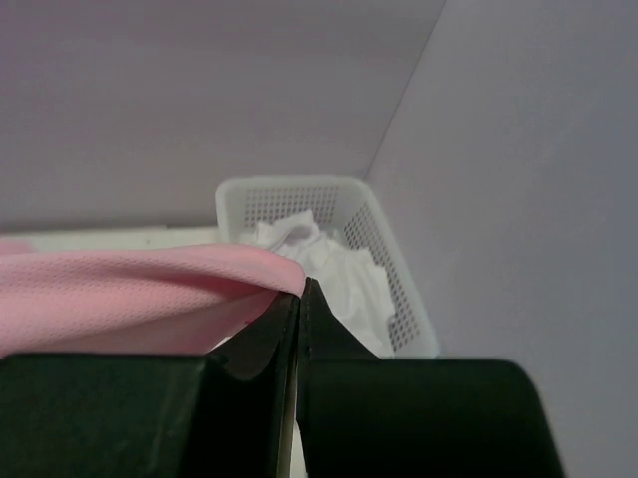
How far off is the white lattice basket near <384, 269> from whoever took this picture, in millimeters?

I'd say 615 mm.

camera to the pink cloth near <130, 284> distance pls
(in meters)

0.145 m or so.

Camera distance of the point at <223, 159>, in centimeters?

59.2 cm, roughly.

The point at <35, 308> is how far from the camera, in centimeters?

The point at <35, 308> sits about 13.6 cm away.

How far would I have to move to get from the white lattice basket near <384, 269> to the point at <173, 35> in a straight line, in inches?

Best guess: 16.6 in.

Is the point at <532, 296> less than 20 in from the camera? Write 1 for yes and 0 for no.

1

